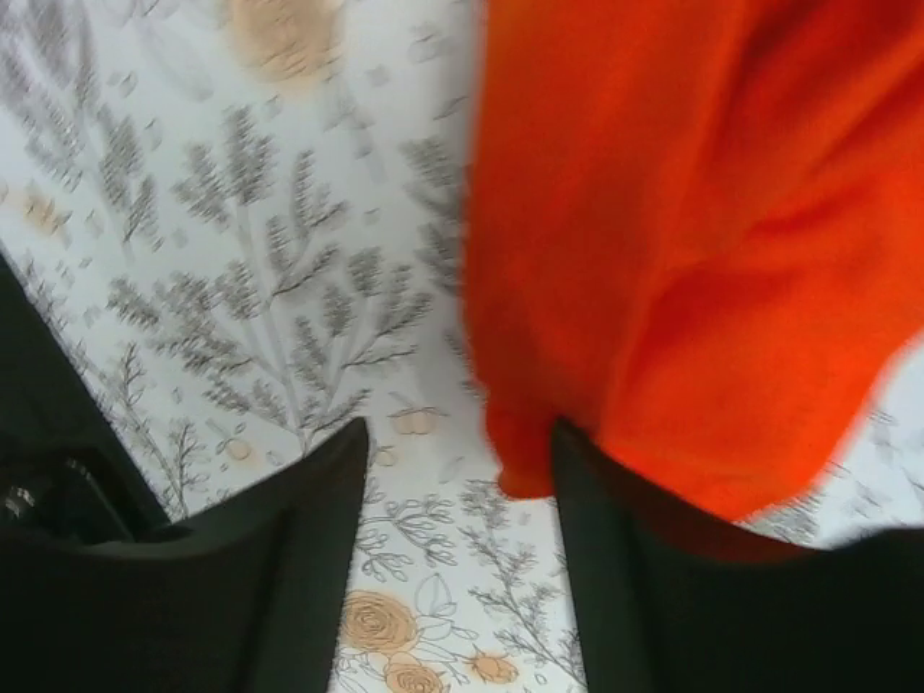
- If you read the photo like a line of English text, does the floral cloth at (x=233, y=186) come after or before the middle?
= before
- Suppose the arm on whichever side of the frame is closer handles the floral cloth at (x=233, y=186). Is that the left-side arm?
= yes
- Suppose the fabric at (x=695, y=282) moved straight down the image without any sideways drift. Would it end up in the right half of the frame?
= yes
